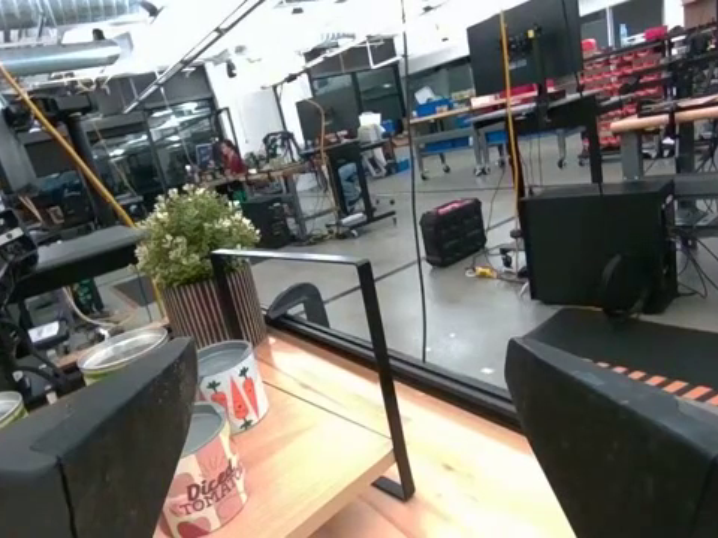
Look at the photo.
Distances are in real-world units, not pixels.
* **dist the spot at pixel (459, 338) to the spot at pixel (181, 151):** 3.65 m
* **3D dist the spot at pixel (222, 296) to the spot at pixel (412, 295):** 2.39 m
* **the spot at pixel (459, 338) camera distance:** 2.32 m
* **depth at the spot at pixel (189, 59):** 4.62 m
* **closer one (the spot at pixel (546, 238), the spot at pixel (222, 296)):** the spot at pixel (222, 296)
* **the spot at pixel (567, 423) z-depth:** 0.09 m
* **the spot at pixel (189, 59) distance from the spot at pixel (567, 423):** 5.27 m
